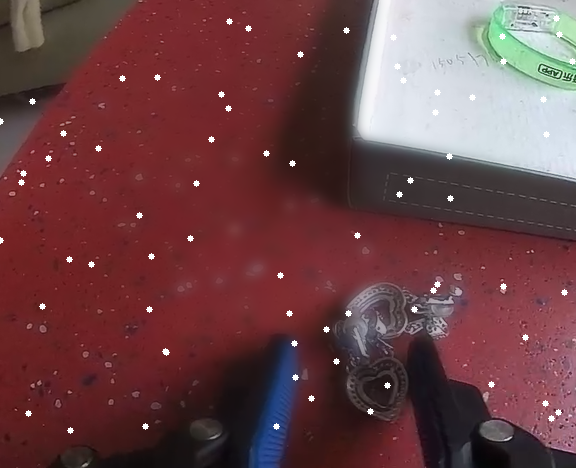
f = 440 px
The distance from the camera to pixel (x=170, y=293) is 149 millimetres.
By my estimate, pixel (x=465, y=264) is 143 millimetres from the camera.
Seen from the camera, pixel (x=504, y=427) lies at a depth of 71 millimetres.
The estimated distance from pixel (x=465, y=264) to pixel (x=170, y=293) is 104 millimetres.
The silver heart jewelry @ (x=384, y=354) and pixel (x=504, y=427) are 56 millimetres apart.
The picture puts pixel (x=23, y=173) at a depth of 192 millimetres.
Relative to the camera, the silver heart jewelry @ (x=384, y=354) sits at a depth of 125 millimetres.
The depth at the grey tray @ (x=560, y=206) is 127 millimetres.
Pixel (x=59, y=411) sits 128 millimetres from the camera.
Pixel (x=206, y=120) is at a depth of 197 millimetres.
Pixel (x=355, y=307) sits 134 millimetres from the camera.
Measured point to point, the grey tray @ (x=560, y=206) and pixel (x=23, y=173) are 239 millimetres apart.
